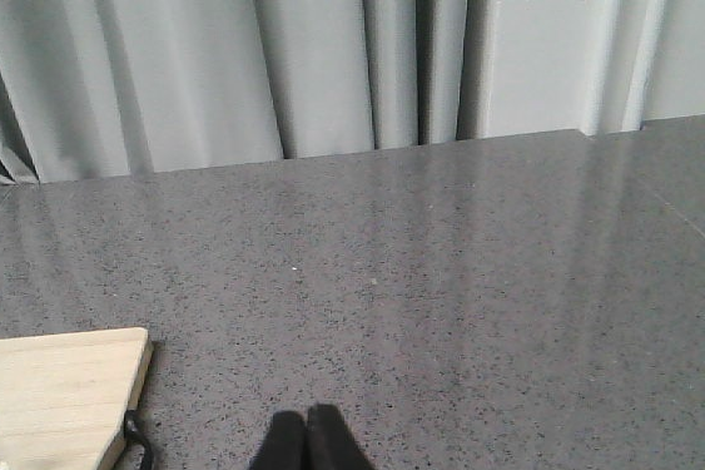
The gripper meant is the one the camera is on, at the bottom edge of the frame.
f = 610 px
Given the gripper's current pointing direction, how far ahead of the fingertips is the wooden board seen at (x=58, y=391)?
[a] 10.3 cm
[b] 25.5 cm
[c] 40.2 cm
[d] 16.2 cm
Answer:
b
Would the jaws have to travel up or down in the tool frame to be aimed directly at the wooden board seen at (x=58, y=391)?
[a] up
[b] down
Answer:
b
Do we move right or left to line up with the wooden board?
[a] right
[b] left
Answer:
b
